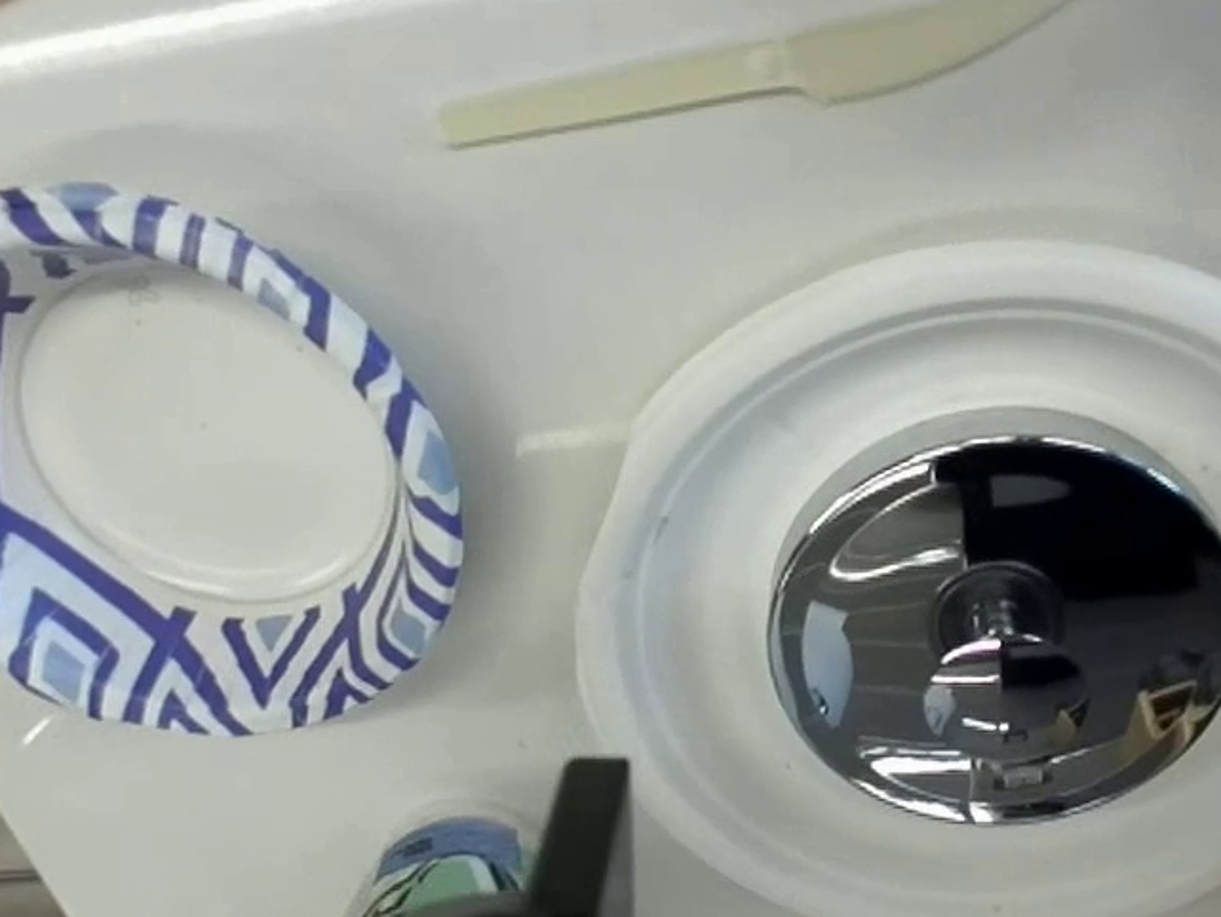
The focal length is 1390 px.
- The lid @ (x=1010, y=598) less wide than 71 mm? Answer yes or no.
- no
